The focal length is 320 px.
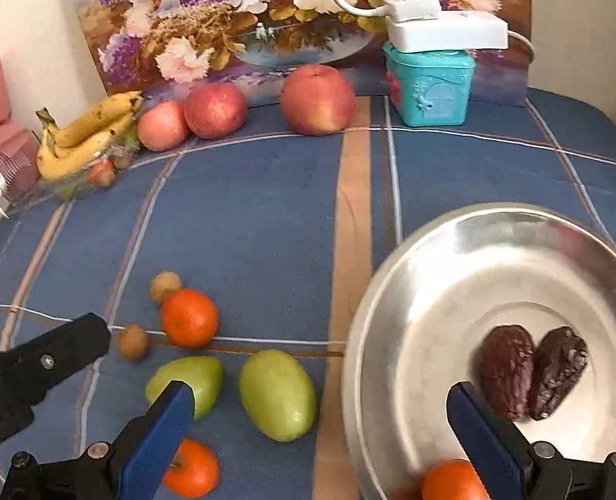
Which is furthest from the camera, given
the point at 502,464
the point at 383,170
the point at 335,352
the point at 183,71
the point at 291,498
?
the point at 183,71

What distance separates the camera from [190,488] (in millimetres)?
122

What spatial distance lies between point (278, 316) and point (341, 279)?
4.8 cm

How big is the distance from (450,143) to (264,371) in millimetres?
257

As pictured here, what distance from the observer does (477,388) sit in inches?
5.81

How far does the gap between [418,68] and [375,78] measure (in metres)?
0.104

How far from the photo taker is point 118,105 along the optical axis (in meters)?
0.309

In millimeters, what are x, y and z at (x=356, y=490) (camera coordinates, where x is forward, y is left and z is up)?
(128, -25, -125)

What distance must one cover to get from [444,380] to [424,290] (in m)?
0.056

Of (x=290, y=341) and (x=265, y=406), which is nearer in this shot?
(x=265, y=406)

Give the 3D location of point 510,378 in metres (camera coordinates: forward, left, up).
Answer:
(0.125, -0.104, -0.062)

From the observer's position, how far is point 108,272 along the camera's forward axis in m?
0.261

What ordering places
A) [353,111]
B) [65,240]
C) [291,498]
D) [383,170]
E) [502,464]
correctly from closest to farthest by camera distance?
[502,464] → [291,498] → [383,170] → [353,111] → [65,240]

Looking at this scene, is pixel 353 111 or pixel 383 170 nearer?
pixel 383 170

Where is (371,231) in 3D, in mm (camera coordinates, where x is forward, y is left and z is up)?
(217, -44, 13)

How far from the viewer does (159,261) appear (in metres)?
0.250

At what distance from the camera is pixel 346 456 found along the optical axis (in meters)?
0.140

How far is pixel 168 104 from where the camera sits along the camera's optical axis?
1.108 ft

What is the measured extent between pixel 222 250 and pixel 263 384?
4.88 inches

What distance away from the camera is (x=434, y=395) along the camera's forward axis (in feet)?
0.495

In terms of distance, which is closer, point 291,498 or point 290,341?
point 291,498

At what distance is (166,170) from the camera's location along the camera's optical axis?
32.9 centimetres

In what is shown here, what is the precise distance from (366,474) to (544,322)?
0.489 ft
